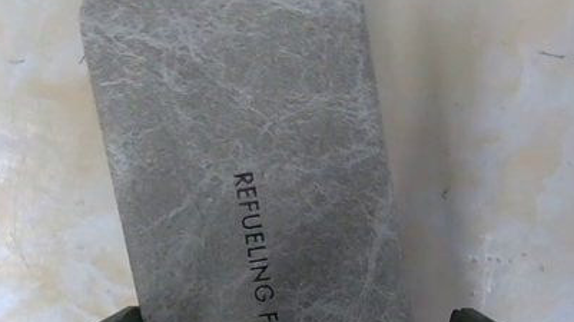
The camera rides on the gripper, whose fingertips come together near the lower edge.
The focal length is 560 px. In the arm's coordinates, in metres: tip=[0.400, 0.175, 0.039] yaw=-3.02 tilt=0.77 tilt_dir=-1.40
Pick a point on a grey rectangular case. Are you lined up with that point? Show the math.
Grey rectangular case: pixel (264, 252)
Spot straight below the gripper: (299, 318)
Error right in the picture ≈ -0.007 m
Error up in the picture ≈ 0.020 m
Picture right, in the arm's axes = (cos(yaw), sin(yaw)) = (cos(-3.02), sin(-3.02)) = (-0.993, -0.121)
Picture up, in the arm's axes = (-sin(yaw), cos(yaw)) = (0.121, -0.993)
Move = error right × picture right + error up × picture up = -0.007 × (-0.993, -0.121) + 0.020 × (0.121, -0.993) = (0.009, -0.019) m
New position = tip + move = (0.400, 0.175) + (0.009, -0.019) = (0.409, 0.156) m
Length of the move = √(0.009² + (-0.019)²) = 0.021 m
Lined up (within 0.02 m)? 0.021 ≥ 0.02, so no
